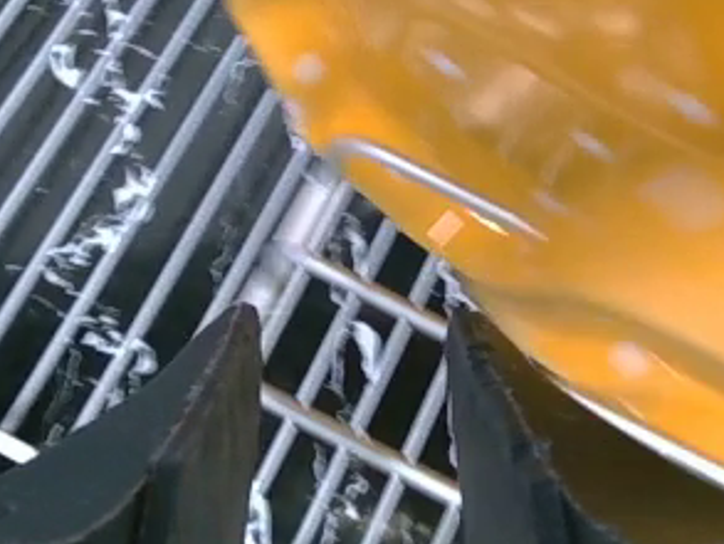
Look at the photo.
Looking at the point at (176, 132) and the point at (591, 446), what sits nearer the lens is the point at (591, 446).
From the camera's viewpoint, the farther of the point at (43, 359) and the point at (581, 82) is the point at (43, 359).
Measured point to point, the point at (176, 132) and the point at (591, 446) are 0.383 metres apart.
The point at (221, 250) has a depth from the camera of 0.438 metres.
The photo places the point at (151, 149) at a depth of 0.447 metres.
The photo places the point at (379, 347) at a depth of 0.433 metres.
